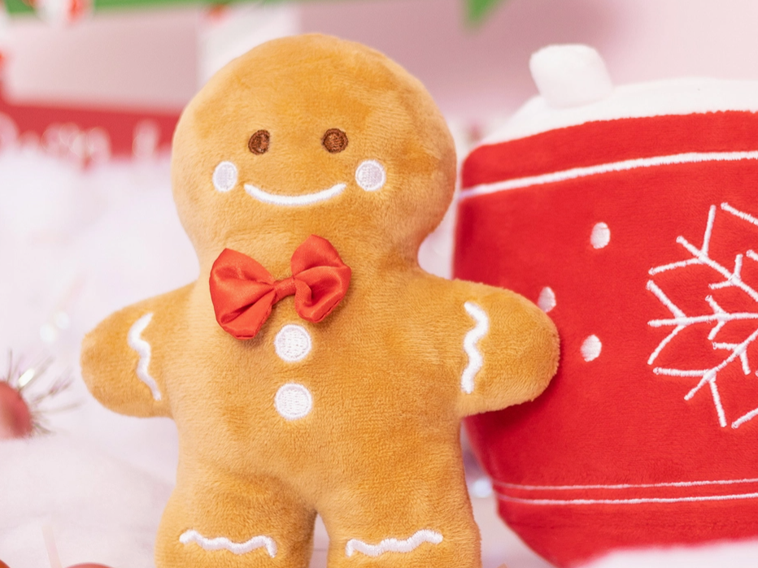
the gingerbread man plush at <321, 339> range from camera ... 60.0cm
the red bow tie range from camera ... 59.3cm
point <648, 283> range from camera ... 60.8cm
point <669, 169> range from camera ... 61.2cm
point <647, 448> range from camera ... 60.5cm
